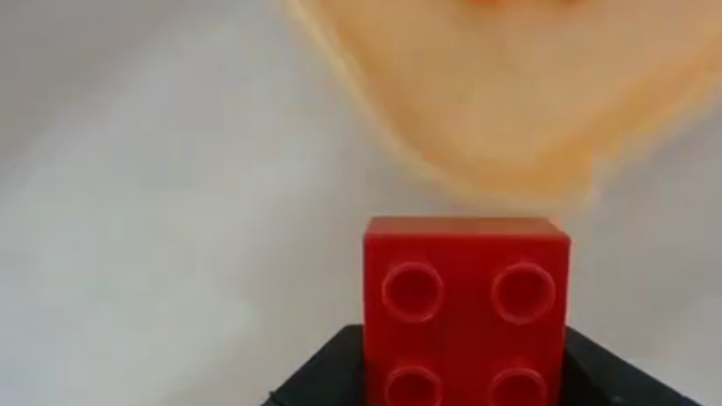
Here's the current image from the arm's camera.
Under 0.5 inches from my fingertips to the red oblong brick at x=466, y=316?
no
